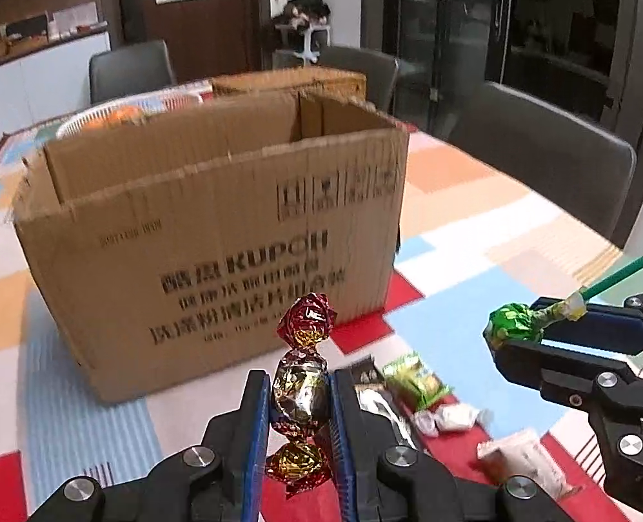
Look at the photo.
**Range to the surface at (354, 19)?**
1.848m

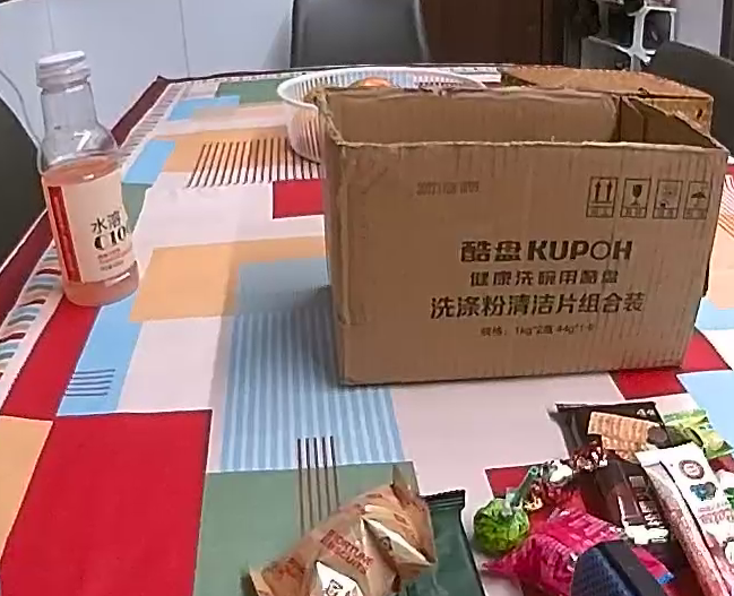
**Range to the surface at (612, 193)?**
0.364m

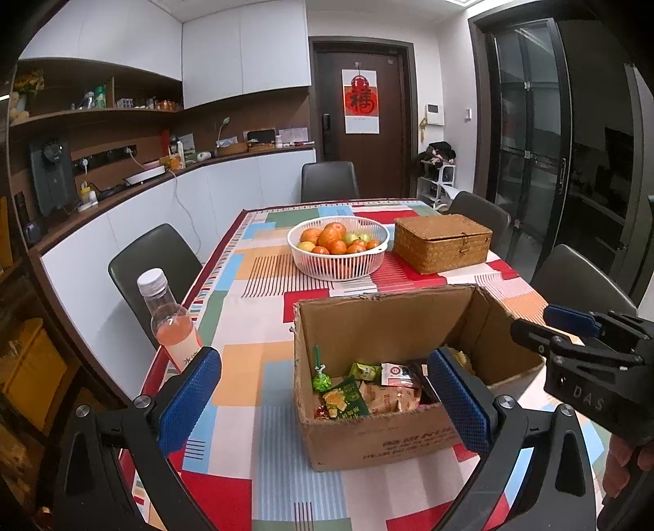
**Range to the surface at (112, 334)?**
0.701m

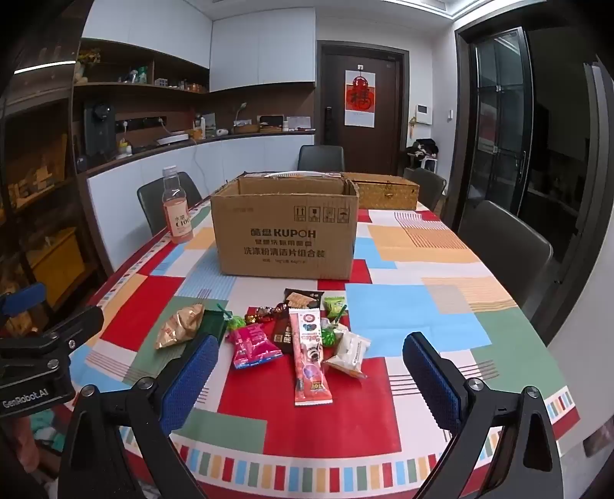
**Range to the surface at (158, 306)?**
0.337m

